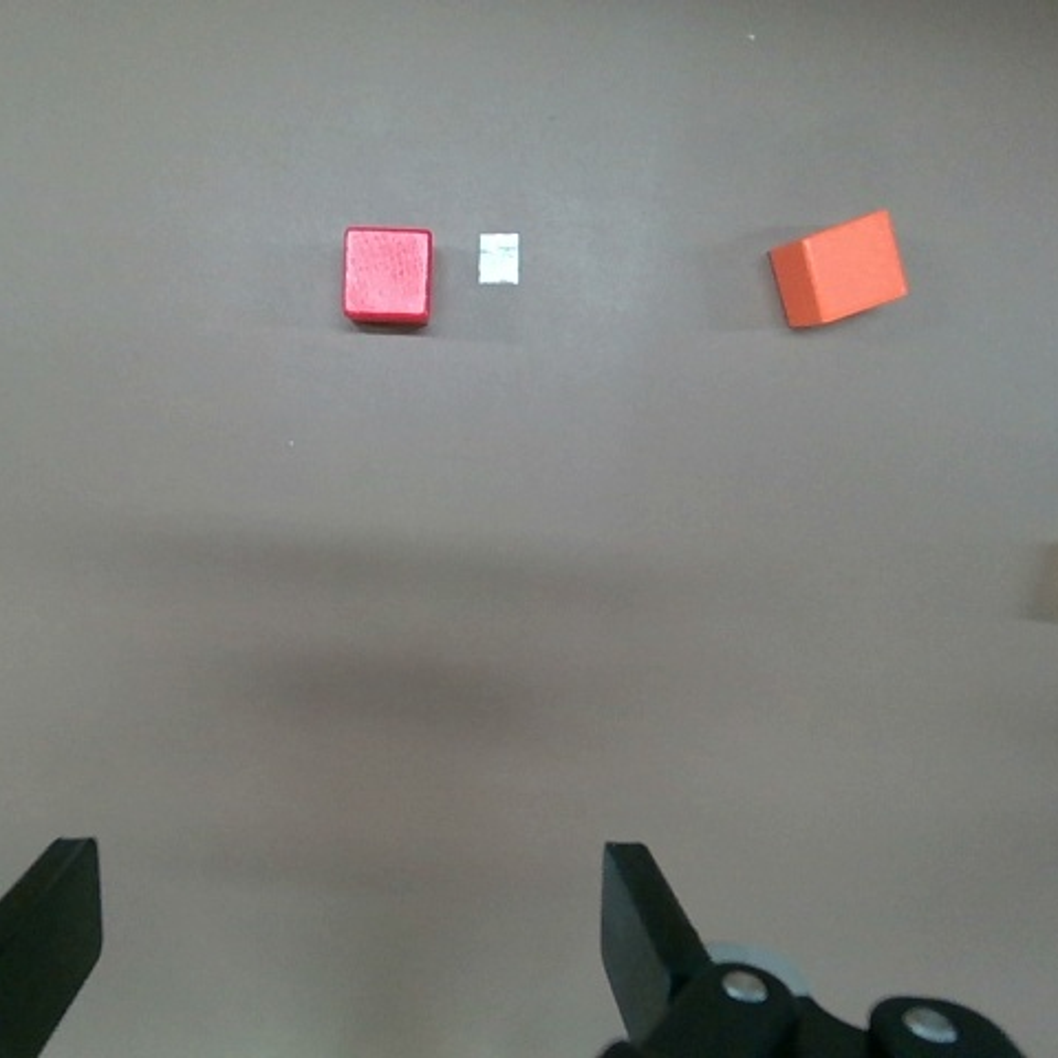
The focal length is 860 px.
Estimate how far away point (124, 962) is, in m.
0.625
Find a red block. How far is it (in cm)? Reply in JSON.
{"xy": [384, 258], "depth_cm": 48.7}
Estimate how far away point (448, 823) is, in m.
0.596
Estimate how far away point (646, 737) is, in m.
0.579
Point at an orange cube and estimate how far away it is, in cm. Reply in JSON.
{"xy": [834, 274], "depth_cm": 47.5}
